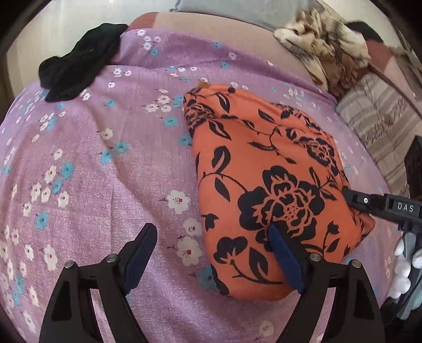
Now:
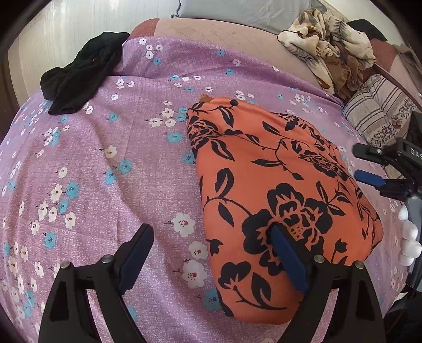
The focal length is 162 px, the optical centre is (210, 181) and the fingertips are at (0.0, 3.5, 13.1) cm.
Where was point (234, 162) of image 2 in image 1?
[231, 141]
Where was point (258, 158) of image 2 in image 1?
[253, 141]
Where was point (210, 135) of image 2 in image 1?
[207, 116]
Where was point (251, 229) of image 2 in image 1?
[246, 205]
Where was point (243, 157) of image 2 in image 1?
[239, 137]
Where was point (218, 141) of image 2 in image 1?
[216, 122]
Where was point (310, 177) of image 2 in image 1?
[303, 162]
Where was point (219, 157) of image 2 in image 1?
[217, 136]
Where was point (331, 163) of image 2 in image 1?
[325, 151]
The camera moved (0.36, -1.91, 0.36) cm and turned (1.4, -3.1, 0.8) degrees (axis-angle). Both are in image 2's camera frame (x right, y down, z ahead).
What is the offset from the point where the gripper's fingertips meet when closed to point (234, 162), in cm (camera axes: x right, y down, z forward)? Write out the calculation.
Match in image 1: (231, 141)
Lens distortion: too large to triangulate
Estimated depth ≈ 14.2 cm
Right of the camera = (x - centre x) * depth / focal length = (234 - 210) * 14.2 / 162 = 2.1 cm
Down from the camera = (y - centre y) * depth / focal length = (162 - 181) * 14.2 / 162 = -1.7 cm
Offset = (right, down, depth) - fingertips = (2.1, -1.7, 14.2) - (0.0, 3.5, 13.1) = (2.1, -5.2, 1.1) cm
Between the fingers? no
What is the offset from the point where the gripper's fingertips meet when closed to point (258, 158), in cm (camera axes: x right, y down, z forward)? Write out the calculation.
Match in image 1: (253, 141)
Lens distortion: too large to triangulate
Estimated depth ≈ 15.0 cm
Right of the camera ≈ 4.6 cm
Down from the camera ≈ -2.2 cm
Offset = (right, down, depth) - fingertips = (4.6, -2.2, 15.0) - (0.0, 3.5, 13.1) = (4.6, -5.7, 1.9) cm
Between the fingers? no
